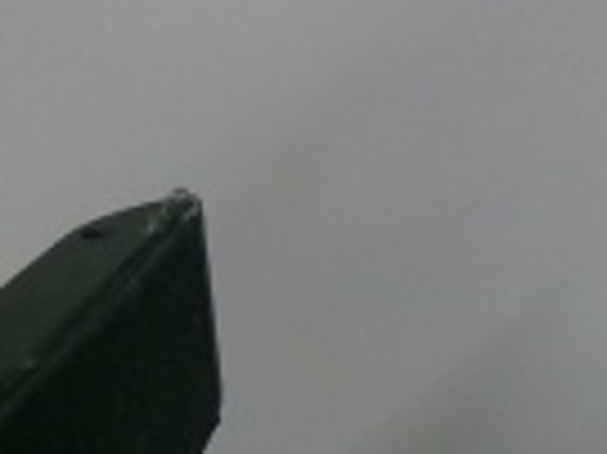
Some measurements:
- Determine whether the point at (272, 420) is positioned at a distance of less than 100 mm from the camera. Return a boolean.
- false
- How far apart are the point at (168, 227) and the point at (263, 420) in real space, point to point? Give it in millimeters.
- The point at (168, 227) and the point at (263, 420) are 56 mm apart.
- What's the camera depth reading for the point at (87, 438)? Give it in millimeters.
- Looking through the camera, the point at (87, 438) is about 78 mm away.
